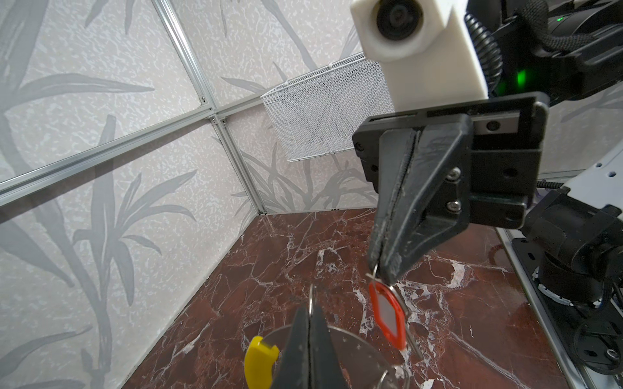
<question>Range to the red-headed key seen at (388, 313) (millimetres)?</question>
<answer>103 millimetres</answer>
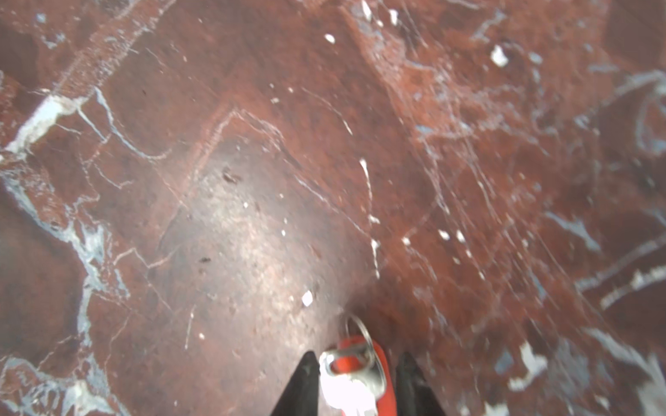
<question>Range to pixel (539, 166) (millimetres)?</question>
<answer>101 millimetres</answer>
